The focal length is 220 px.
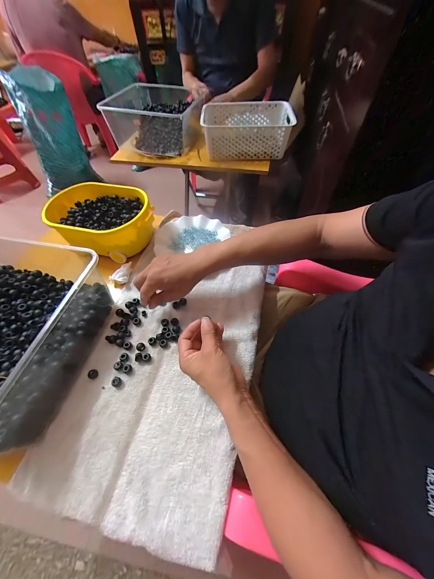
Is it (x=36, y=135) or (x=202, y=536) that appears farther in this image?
(x=36, y=135)

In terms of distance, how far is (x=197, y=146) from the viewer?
0.955 metres

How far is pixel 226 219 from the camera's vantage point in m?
1.228

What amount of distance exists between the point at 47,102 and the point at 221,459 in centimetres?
160.0

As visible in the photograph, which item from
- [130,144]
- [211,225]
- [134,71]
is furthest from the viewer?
[134,71]

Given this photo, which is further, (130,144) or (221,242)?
(130,144)

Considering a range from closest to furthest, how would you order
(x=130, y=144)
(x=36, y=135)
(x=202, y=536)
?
(x=202, y=536) < (x=130, y=144) < (x=36, y=135)

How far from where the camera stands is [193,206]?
1561mm

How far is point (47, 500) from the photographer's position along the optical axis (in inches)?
11.62

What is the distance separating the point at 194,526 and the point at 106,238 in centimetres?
49.1

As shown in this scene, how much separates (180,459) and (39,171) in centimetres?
223.3

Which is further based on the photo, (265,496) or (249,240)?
(249,240)

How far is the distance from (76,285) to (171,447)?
278 mm

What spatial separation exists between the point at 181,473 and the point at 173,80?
2197mm

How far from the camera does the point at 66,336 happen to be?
1.177ft

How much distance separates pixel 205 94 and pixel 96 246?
3.161 feet

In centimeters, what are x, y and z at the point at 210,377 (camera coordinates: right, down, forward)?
(-0.9, 12.2, 30.6)

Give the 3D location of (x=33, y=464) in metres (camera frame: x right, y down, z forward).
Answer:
(-0.264, 0.252, 0.316)

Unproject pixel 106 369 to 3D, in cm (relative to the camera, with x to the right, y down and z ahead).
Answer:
(-19.8, 14.3, 39.1)

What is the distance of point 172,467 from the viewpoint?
31.2 centimetres

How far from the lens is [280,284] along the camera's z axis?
552 millimetres

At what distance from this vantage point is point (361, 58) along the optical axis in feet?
1.648

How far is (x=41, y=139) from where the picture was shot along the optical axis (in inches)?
47.46
